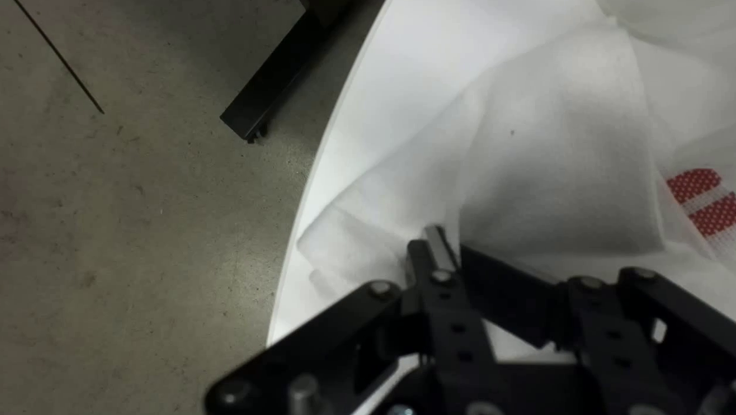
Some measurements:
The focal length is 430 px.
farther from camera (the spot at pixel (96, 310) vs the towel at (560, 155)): the spot at pixel (96, 310)
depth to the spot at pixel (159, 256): 0.992 meters
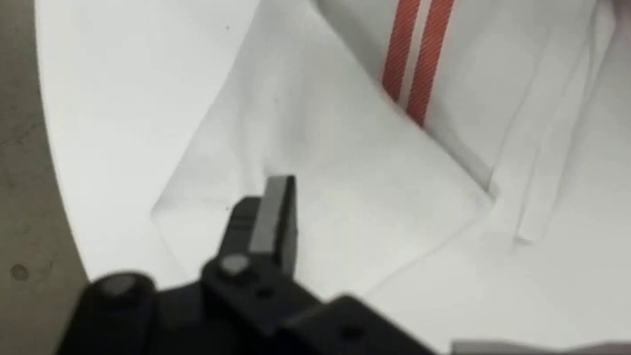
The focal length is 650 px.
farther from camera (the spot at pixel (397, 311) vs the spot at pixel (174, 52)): the spot at pixel (397, 311)
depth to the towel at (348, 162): 0.332 meters
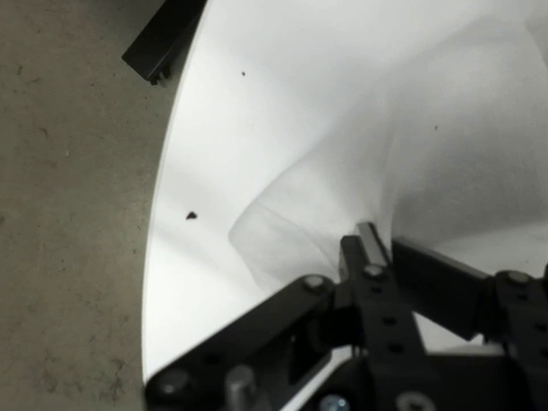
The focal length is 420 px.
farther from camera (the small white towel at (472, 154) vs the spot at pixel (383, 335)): the small white towel at (472, 154)
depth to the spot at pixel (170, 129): 0.198 meters
